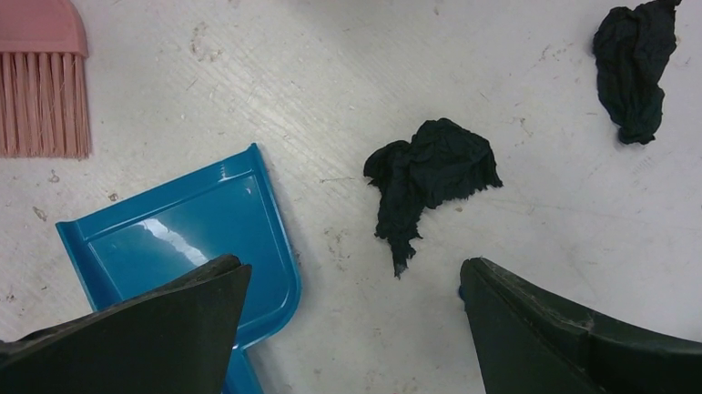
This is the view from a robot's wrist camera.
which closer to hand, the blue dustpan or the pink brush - The blue dustpan
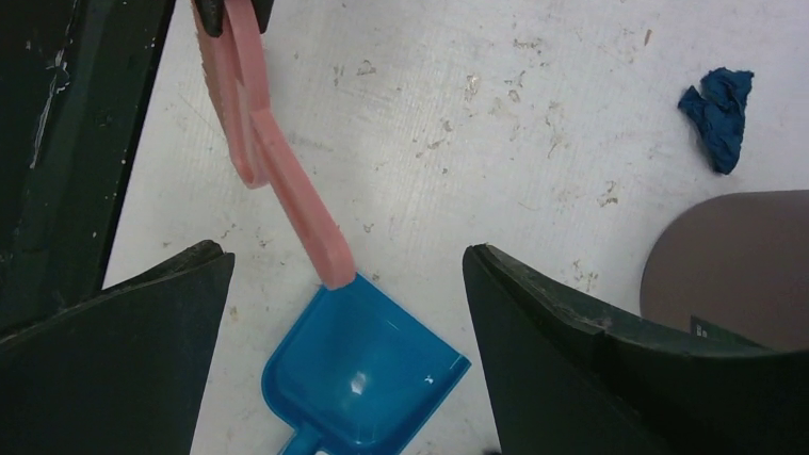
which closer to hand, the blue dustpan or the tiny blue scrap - The blue dustpan
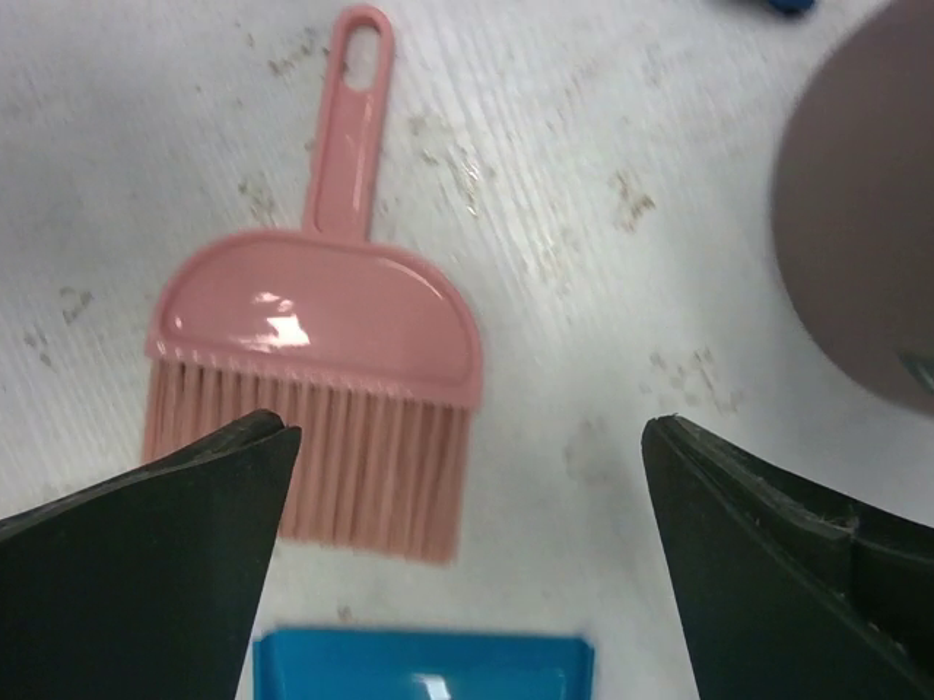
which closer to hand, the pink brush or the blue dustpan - The pink brush
